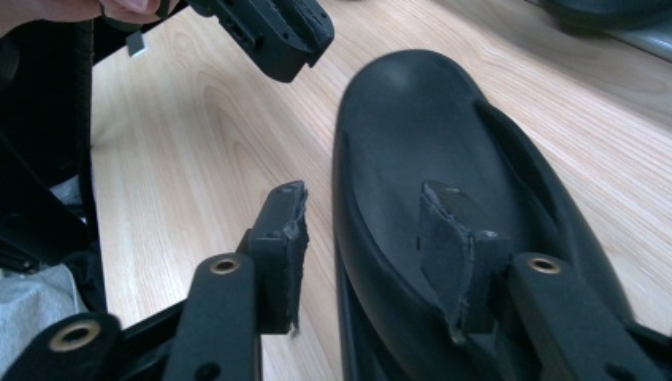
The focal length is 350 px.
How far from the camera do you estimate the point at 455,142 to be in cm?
20.1

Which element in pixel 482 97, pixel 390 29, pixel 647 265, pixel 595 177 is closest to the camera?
pixel 647 265

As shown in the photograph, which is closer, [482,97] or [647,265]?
[647,265]

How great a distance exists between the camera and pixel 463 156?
0.195 m

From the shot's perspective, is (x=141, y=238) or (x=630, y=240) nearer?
(x=630, y=240)

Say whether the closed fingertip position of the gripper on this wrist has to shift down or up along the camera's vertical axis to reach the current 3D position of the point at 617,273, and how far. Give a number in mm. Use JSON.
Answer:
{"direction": "down", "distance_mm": 29}

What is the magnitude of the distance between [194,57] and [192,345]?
1.194 ft

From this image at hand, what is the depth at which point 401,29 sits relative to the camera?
0.917ft

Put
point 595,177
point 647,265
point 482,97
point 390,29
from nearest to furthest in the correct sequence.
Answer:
point 647,265, point 595,177, point 482,97, point 390,29

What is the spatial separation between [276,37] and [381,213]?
99 mm

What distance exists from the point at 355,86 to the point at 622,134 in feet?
0.521

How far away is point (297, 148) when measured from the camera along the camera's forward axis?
247mm

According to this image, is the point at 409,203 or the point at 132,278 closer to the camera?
the point at 409,203

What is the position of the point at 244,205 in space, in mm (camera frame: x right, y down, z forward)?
(-61, 10, 235)

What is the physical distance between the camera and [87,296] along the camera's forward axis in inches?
9.67

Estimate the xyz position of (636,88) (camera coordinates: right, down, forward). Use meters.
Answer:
(0.172, -0.059, 0.194)

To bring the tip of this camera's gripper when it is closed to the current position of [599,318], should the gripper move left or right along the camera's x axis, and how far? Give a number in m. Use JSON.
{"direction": "right", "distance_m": 0.034}

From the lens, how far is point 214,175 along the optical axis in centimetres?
25.9

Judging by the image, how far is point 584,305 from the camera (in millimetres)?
58

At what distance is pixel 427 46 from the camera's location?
26.0 cm

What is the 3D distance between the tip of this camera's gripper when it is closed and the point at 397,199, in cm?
7.9

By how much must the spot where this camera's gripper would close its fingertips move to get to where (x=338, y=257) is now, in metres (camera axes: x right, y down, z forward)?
(-0.007, 0.029, 0.078)

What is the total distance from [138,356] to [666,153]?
0.235 m

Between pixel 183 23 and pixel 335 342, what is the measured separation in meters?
0.396

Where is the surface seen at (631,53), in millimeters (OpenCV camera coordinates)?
(179, -83, 206)

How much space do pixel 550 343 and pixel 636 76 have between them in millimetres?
222

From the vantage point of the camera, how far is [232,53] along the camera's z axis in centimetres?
33.6
